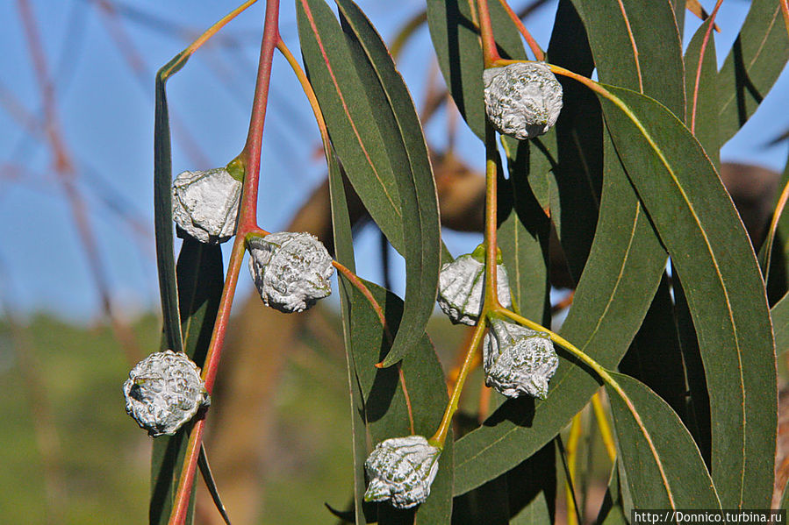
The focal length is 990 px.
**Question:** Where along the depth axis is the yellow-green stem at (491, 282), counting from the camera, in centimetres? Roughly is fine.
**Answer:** 25

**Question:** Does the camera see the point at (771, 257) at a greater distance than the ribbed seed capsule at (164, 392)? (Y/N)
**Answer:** Y

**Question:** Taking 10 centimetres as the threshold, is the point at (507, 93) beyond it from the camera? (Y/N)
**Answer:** Y

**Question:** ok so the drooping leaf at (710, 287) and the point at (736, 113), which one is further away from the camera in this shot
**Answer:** point at (736, 113)

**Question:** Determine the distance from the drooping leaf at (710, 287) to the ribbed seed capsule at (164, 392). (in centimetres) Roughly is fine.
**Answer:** 14

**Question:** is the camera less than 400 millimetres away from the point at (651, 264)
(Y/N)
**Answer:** Y

